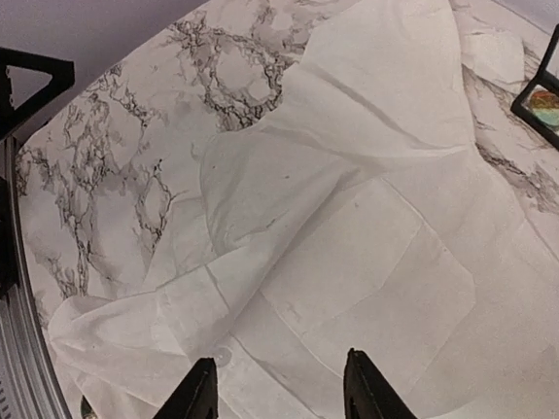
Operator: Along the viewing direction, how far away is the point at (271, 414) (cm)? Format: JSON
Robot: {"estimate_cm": 16}
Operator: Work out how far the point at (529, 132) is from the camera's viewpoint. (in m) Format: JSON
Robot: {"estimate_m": 0.25}
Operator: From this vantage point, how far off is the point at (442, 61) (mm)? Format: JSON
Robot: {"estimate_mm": 281}
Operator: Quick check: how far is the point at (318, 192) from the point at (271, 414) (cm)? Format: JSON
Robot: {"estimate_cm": 13}
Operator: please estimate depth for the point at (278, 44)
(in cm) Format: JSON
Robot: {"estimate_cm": 37}
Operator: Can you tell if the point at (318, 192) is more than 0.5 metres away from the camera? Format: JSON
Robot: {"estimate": false}
